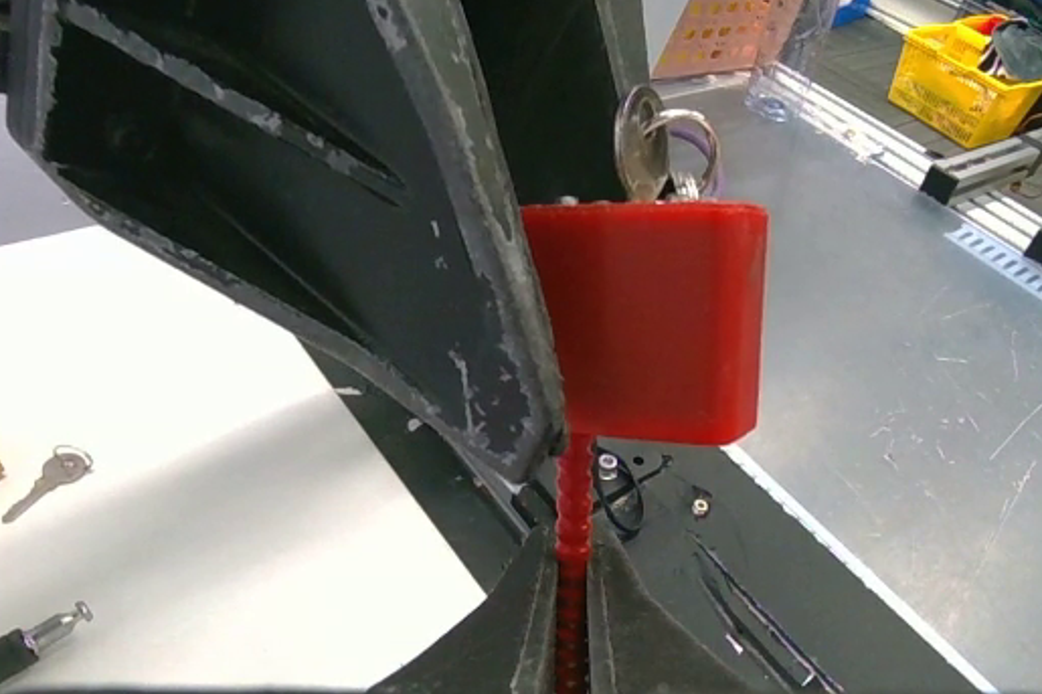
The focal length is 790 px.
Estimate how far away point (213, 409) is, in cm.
42.0
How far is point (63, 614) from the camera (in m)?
0.321
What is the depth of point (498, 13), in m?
0.122
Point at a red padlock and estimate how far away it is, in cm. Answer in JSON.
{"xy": [654, 284], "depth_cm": 9.7}
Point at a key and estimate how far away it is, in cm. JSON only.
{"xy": [65, 466], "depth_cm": 38.0}
